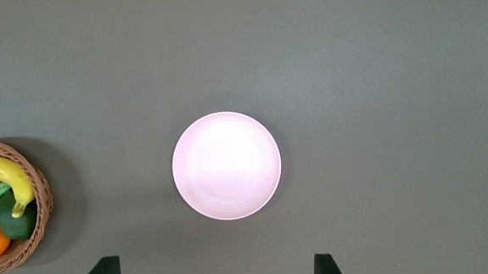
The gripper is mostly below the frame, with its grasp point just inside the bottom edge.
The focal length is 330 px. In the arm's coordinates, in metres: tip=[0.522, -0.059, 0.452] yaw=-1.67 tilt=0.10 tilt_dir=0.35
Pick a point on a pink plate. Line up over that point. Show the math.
Pink plate: at (227, 166)
Where the gripper would land: (242, 166)
Error right in the image ~ -0.028 m
Error up in the image ~ 0.000 m
Image right, in the arm's axes = (cos(yaw), sin(yaw)) = (cos(-1.67), sin(-1.67)) = (-0.099, -0.995)
Image up, in the arm's axes = (-sin(yaw), cos(yaw)) = (0.995, -0.099)
Move = error right * image right + error up * image up = -0.028 * (-0.099, -0.995) + 0.000 * (0.995, -0.099) = (0.003, 0.028) m
Target = tip + move = (0.522, -0.059) + (0.003, 0.028) = (0.525, -0.031) m
Distance to move = sqrt(0.003**2 + 0.028**2) = 0.028 m
Lined up already (within 0.02 m)? 0.028 >= 0.02, so no
